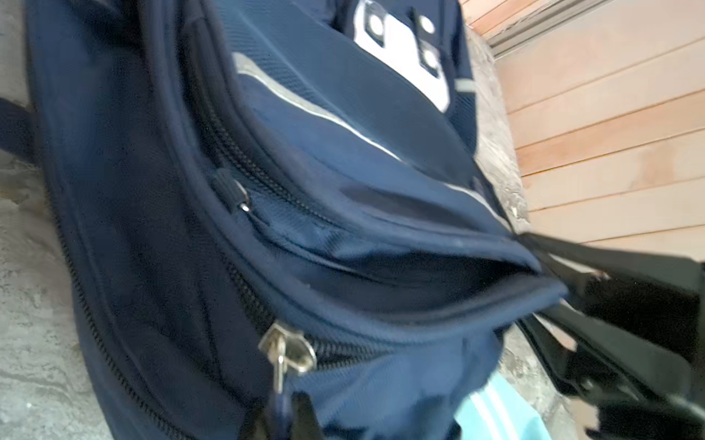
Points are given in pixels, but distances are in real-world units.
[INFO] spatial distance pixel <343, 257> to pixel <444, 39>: 0.265 meters
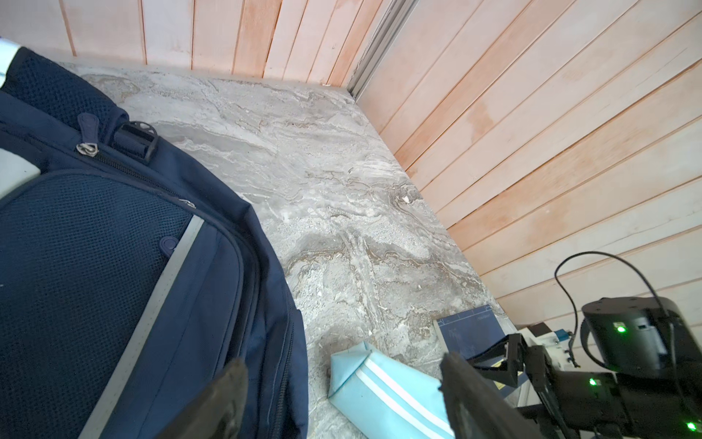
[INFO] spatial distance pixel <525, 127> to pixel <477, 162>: 0.106 meters
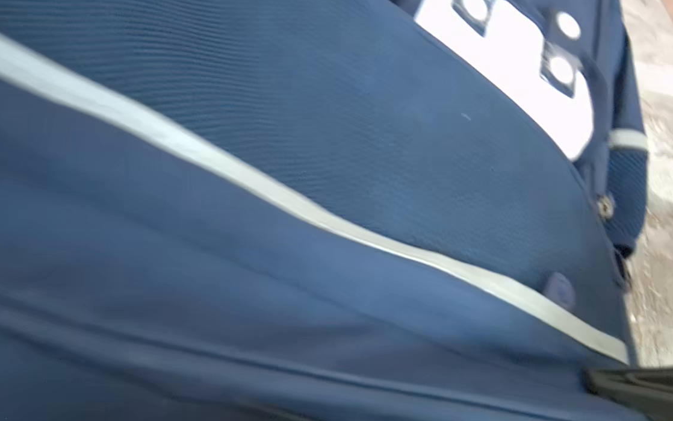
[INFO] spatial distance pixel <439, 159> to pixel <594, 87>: 0.148 meters
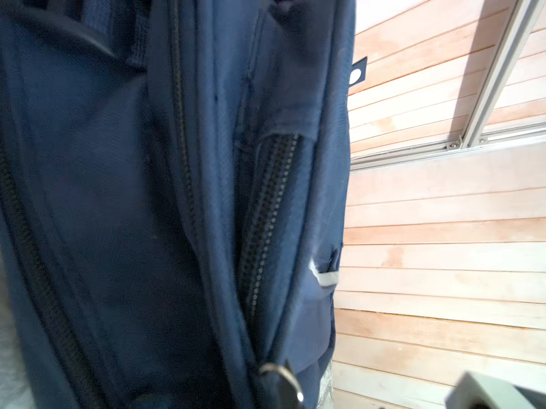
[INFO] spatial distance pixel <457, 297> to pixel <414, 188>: 0.301 meters
